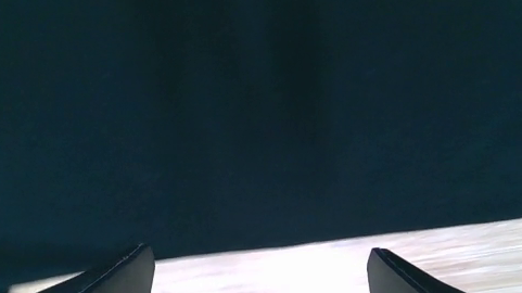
**Question:** The black cloth seen at column 182, row 100 - right of the hand or not? (yes/no)
**Answer:** no

**Question:** how far away is the black cloth seen at column 182, row 100 from the camera in this shot
**Answer:** approximately 7.7 inches

